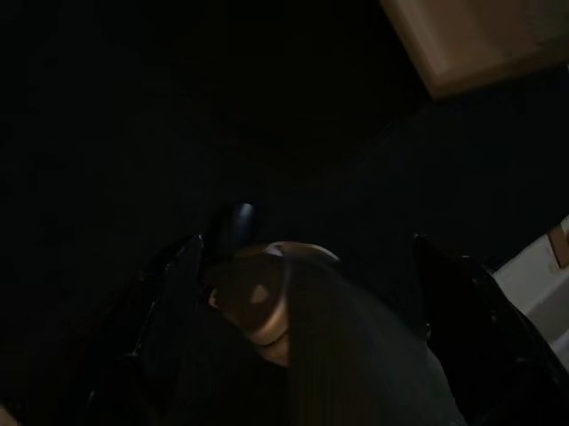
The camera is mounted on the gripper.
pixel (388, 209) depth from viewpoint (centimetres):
68
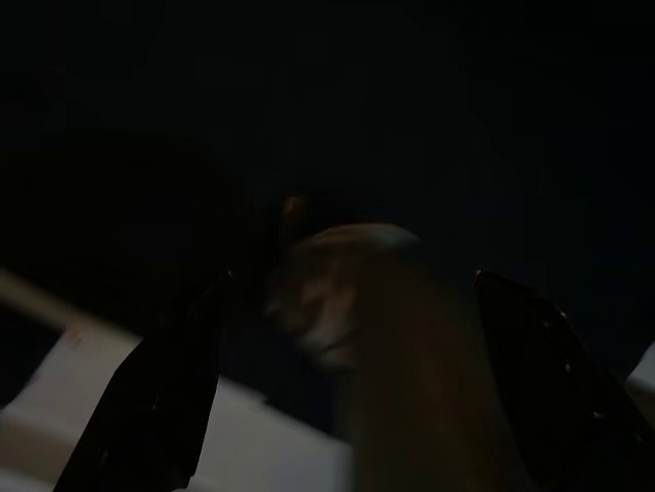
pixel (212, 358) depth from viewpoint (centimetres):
9
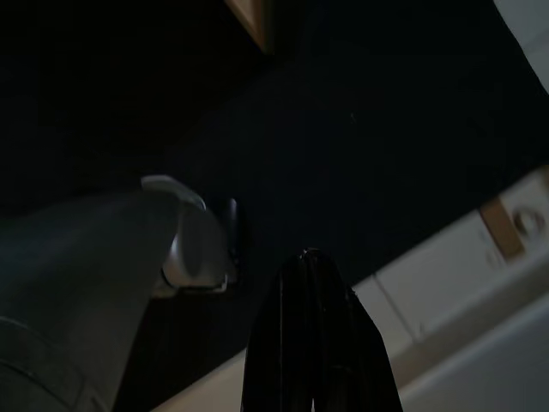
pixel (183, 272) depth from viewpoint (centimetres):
29
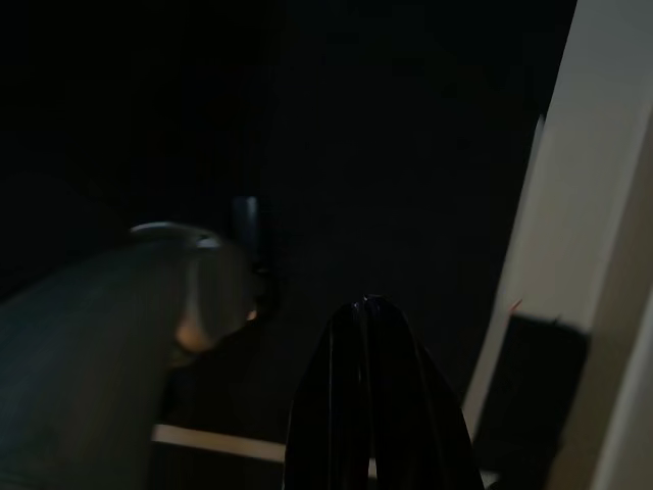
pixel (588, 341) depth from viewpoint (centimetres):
62
